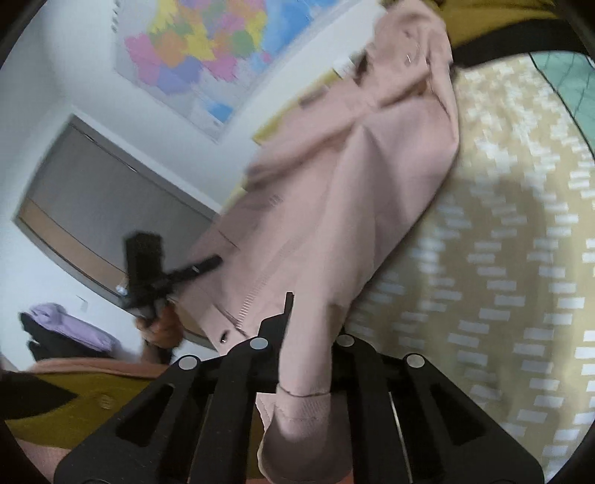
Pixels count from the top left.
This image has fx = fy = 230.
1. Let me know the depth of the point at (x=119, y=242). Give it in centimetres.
119.4 cm
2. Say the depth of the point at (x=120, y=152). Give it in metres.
1.121 m
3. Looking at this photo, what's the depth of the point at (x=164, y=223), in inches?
53.7 in
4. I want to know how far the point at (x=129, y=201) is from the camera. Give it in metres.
1.214 m
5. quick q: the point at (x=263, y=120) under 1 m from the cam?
yes
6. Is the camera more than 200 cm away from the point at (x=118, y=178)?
no
